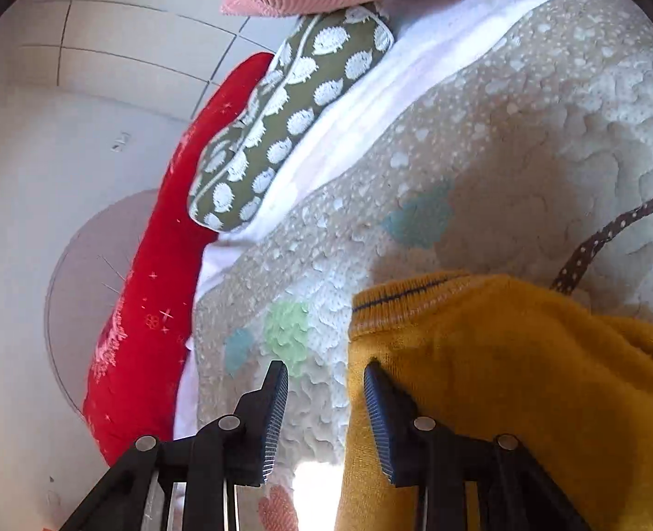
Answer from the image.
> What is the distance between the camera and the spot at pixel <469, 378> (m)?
0.085 meters
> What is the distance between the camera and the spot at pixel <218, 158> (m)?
0.381 meters
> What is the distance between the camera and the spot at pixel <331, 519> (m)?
0.146 meters
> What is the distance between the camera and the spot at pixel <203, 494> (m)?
0.044 meters
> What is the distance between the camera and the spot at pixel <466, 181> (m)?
0.142 meters
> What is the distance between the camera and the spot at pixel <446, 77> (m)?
0.174 meters
